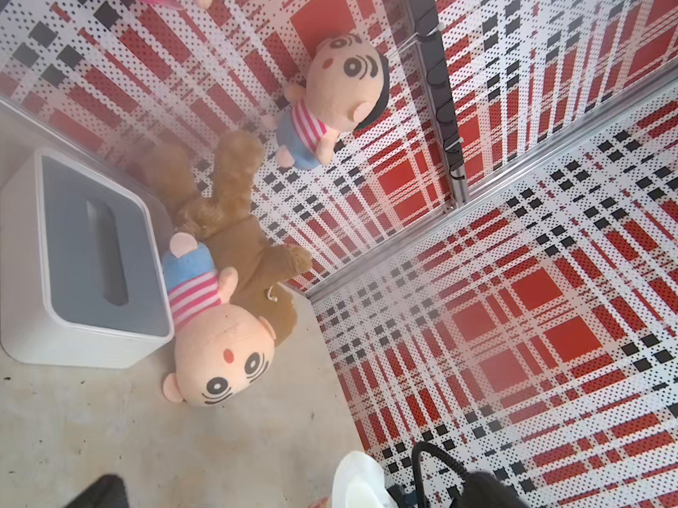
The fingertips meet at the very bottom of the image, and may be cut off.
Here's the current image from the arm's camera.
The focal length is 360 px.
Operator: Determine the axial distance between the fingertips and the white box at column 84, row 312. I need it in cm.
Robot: 18.5 cm
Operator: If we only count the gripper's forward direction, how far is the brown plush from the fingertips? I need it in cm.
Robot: 37.3 cm
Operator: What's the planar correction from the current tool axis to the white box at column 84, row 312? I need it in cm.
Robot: 16.7 cm left, 5.6 cm down
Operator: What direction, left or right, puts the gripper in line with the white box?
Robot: Left
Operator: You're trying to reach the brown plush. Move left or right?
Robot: Left
